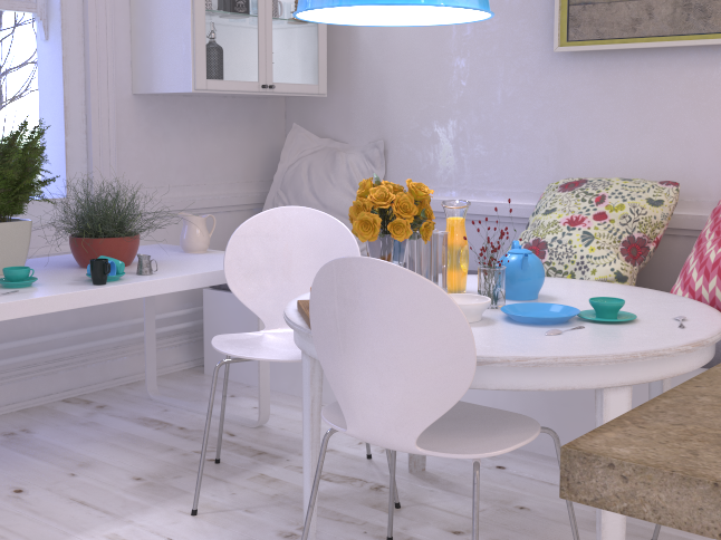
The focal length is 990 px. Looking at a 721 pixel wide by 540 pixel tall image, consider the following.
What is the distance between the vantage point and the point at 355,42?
462cm

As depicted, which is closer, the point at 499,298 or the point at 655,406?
the point at 655,406

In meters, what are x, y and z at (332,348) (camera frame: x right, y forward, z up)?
(-0.06, 2.14, -0.17)

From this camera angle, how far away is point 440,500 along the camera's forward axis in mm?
2962

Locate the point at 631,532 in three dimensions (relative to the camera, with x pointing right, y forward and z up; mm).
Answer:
(741, 2730, -718)

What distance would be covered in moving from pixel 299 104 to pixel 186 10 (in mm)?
1044

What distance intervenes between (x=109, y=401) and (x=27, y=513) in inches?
45.6

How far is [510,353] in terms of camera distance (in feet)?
6.89

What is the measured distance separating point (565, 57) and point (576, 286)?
1.35 meters

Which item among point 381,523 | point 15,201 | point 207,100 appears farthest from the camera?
point 207,100

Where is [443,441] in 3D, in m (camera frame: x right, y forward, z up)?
(0.18, 2.16, -0.37)

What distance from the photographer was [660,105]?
146 inches

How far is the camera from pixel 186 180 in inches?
177

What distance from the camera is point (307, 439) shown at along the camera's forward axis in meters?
2.47

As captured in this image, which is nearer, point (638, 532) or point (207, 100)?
point (638, 532)

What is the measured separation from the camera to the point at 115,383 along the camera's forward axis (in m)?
4.22

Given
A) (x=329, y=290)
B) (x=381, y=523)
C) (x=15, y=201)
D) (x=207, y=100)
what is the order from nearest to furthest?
(x=329, y=290)
(x=381, y=523)
(x=15, y=201)
(x=207, y=100)

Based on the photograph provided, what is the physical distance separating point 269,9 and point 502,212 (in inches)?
52.6

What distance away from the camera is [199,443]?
3.48 meters

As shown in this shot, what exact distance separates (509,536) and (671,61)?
6.36 feet

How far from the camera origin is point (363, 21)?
9.91ft

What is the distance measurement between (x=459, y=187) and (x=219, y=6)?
1.28 metres
